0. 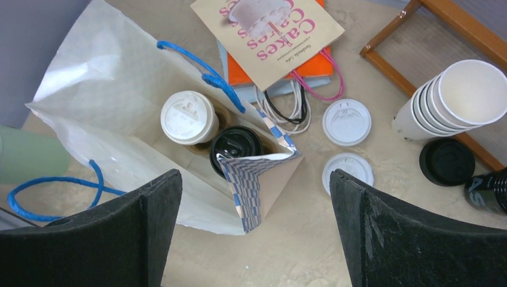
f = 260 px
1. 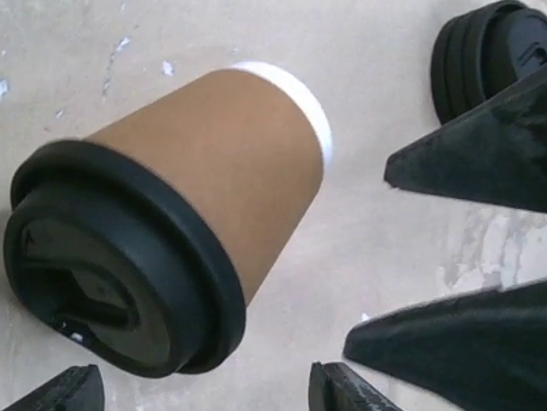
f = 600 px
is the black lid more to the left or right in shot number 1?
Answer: left
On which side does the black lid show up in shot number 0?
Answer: right
